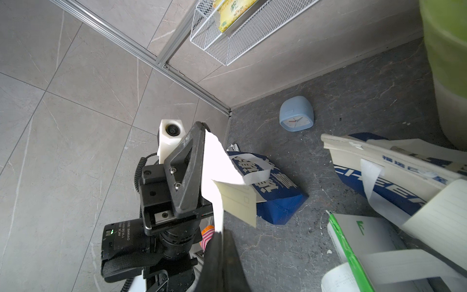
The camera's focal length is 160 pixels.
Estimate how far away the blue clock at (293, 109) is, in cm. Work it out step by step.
Real size ≈ 10.4 cm
Edges: (291, 97), (299, 130)
Apparent size = √((299 − 291)² + (130 − 97)²) = 34 px
Distance from the camera = focal length × real size / apparent size = 160 × 10.4 / 34 = 48.9 cm
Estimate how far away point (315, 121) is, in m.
0.53
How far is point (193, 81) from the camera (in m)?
0.81
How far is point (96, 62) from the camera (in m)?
0.59
